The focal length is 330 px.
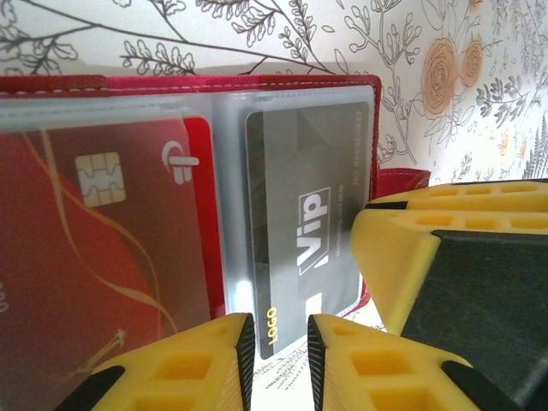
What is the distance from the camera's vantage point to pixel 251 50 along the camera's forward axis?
99 mm

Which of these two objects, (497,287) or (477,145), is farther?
(477,145)

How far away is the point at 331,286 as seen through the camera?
5.21 inches

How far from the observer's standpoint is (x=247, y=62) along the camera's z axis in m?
0.099

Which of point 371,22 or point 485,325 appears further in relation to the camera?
point 371,22

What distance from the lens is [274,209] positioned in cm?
10.3

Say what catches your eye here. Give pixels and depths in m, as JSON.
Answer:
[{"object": "red card", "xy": [104, 248], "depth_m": 0.074}, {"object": "grey card", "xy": [308, 215], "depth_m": 0.114}]

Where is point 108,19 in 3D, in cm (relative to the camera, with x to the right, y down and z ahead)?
(-3.8, -4.2, 7.4)

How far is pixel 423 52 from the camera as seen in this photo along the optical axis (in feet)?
0.526

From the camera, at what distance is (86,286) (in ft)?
0.240

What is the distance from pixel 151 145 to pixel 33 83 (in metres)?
0.025

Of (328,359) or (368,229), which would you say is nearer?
(328,359)

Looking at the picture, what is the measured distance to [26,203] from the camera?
0.063 metres

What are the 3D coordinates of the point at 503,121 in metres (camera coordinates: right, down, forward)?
(0.174, -0.065, 0.255)

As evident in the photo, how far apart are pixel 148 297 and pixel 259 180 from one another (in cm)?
4.3

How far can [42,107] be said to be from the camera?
6.4 centimetres

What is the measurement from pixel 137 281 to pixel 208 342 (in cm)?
2.3

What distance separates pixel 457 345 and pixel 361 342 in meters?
0.036
